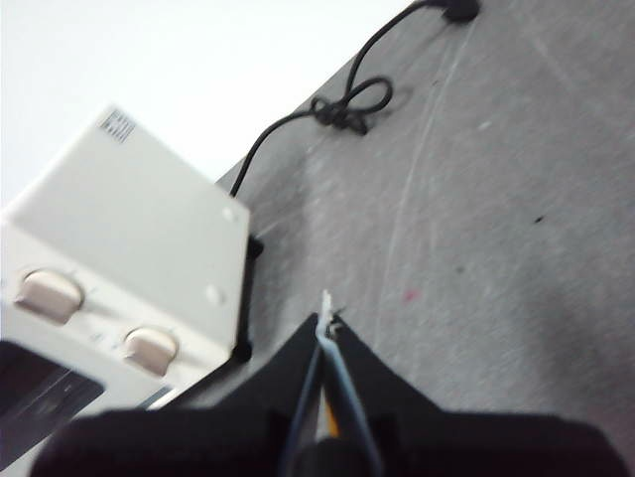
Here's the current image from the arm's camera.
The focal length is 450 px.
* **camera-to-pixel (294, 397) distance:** 83 mm
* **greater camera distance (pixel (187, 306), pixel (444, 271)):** pixel (187, 306)
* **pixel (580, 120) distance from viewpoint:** 281 mm
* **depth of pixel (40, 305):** 277 mm
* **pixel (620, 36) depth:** 302 mm
